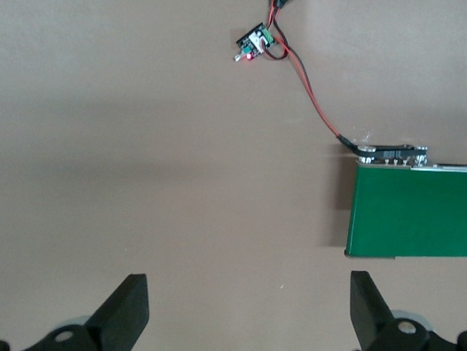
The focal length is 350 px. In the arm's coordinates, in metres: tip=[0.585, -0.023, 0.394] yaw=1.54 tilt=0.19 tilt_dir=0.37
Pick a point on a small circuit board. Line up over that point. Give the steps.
Small circuit board: pixel (254, 43)
Going straight down, the gripper lands at: (247, 124)
Gap right in the image ≈ 0.014 m
Gap up in the image ≈ 0.123 m
Image right, in the arm's axes = (cos(yaw), sin(yaw)) = (cos(1.54), sin(1.54)) = (0.031, 1.000)
Image up, in the arm's axes = (-sin(yaw), cos(yaw)) = (-1.000, 0.031)
Move = gap right × image right + gap up × image up = 0.014 × (0.031, 1.000) + 0.123 × (-1.000, 0.031) = (-0.123, 0.018) m
Goal = tip + move = (0.585, -0.023) + (-0.123, 0.018) = (0.462, -0.005) m
Distance to move = √((-0.123)² + 0.018²) = 0.124 m
Lined up already (within 0.02 m)? 0.124 ≥ 0.02, so no
